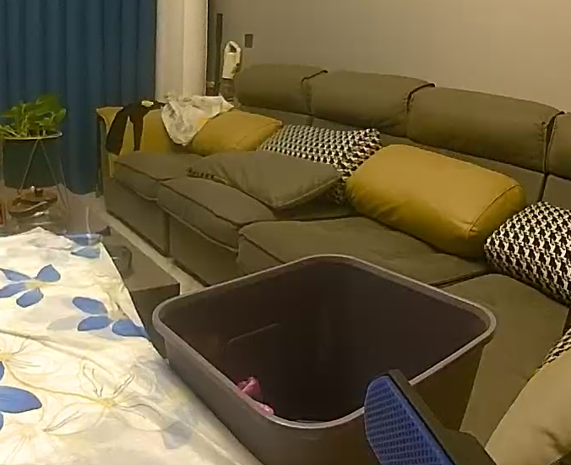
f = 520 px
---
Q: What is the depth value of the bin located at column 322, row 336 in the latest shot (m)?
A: 0.57 m.
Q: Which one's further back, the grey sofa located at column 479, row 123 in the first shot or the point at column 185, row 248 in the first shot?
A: The point at column 185, row 248 in the first shot.
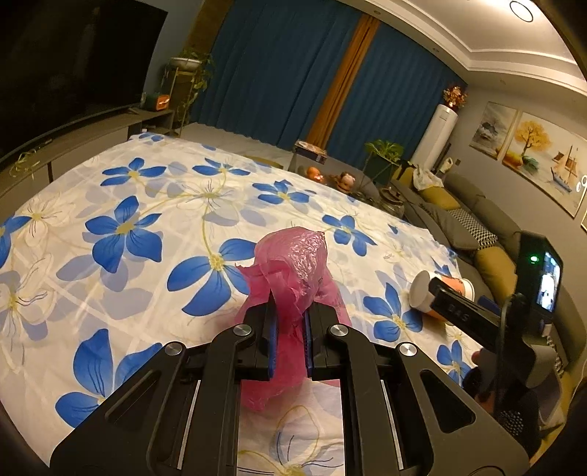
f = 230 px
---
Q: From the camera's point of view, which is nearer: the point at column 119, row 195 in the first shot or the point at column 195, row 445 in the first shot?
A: The point at column 195, row 445 in the first shot.
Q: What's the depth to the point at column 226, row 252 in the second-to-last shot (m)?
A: 1.83 m.
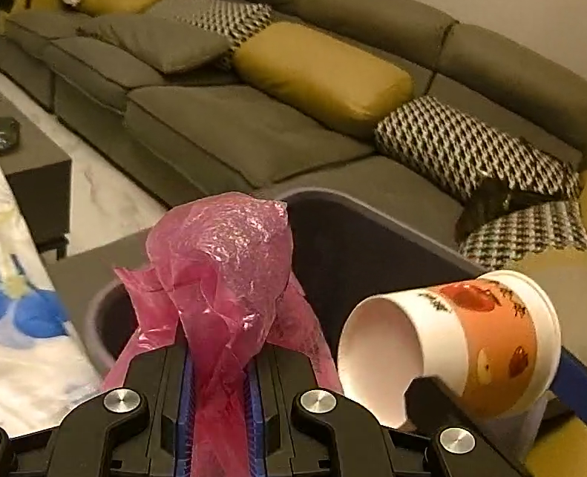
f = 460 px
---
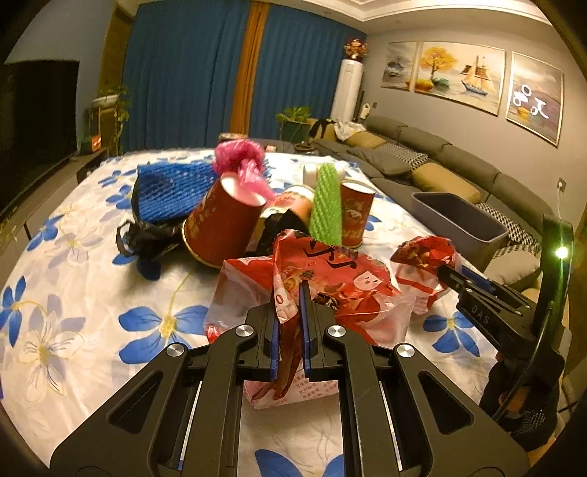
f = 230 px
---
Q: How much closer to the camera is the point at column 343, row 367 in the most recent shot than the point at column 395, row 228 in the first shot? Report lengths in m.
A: 1.77 m.
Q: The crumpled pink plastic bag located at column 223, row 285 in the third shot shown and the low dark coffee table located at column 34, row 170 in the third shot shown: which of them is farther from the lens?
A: The low dark coffee table.
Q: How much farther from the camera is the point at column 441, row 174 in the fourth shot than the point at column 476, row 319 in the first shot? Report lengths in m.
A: 1.12 m.
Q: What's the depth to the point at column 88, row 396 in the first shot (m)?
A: 0.38 m.
